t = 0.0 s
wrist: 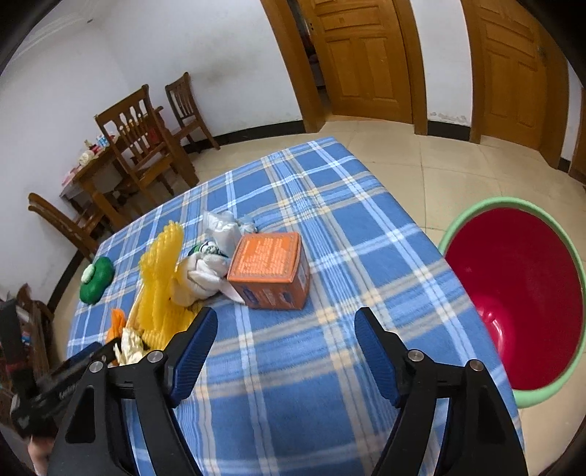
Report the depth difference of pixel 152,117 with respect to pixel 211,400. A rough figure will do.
Roughly 91 centimetres.
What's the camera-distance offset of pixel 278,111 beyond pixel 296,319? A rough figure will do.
It's 148 centimetres farther away.
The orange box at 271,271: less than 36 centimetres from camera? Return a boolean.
true
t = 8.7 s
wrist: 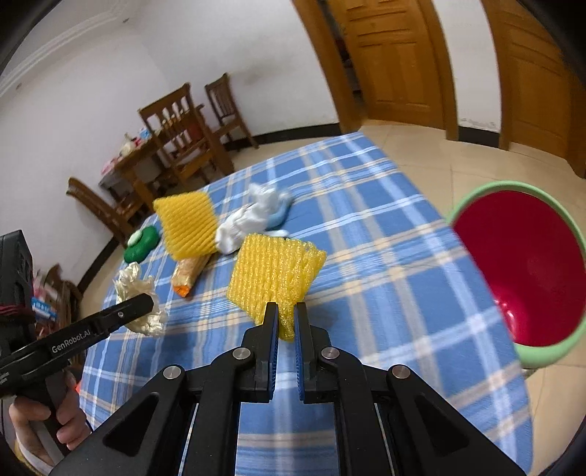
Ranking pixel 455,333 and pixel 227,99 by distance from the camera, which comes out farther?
Farther: pixel 227,99
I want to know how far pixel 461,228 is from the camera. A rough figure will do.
Estimated at 24 centimetres.
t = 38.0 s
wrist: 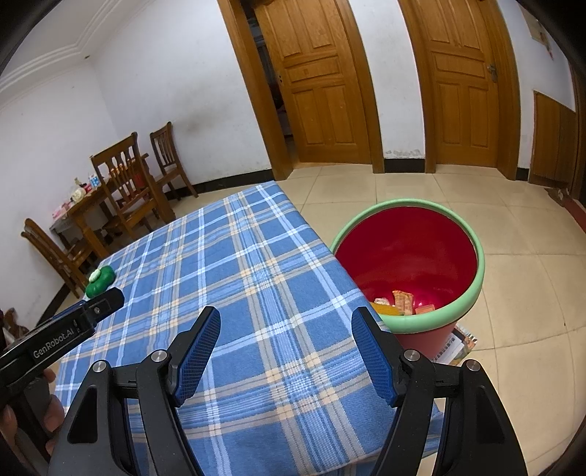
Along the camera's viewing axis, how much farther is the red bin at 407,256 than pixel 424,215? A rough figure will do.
8 centimetres, approximately.
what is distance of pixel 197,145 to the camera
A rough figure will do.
Its depth is about 199 centimetres.
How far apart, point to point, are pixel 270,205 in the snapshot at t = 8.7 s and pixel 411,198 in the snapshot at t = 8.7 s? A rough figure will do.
Roughly 16 centimetres.
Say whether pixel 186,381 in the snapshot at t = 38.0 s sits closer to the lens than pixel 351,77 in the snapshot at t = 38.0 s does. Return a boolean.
true
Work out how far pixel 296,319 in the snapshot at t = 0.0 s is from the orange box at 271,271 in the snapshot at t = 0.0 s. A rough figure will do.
My estimate is 5 centimetres.
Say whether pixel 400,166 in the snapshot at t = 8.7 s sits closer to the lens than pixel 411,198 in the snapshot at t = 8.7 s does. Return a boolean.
false
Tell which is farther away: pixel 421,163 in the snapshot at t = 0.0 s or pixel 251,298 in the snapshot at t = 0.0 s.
Pixel 421,163 in the snapshot at t = 0.0 s, it's more distant.
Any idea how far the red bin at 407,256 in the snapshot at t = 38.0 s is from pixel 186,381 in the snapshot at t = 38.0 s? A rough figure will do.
Around 45 centimetres, point to point.
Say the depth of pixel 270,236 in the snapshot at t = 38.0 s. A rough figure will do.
Maybe 35 centimetres.
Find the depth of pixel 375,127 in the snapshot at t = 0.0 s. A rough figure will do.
150 centimetres from the camera.
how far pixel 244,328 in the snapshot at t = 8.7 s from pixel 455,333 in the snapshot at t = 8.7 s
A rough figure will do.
It comes to 17 centimetres.
